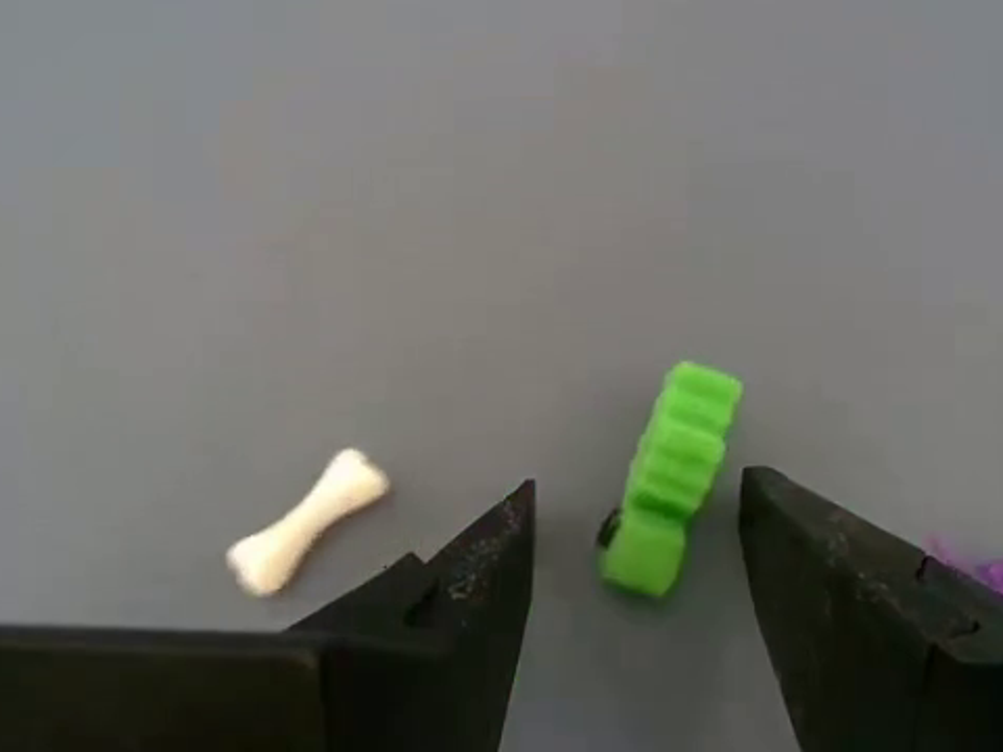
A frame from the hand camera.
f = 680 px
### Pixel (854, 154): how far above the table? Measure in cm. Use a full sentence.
Pixel (854, 154) is 0.0cm above the table.

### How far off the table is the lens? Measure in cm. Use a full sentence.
The lens's height over the table is 11.1cm.

